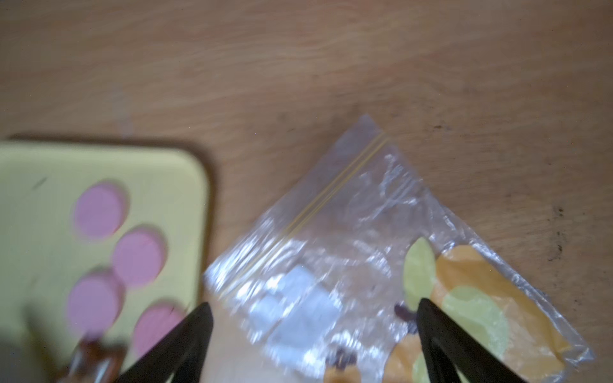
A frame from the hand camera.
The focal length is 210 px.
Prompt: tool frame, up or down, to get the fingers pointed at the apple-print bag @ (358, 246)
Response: Move down.

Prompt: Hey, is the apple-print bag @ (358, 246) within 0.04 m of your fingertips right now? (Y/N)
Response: N.

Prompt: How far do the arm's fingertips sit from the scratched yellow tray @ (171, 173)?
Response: My estimate: 16.3 cm.

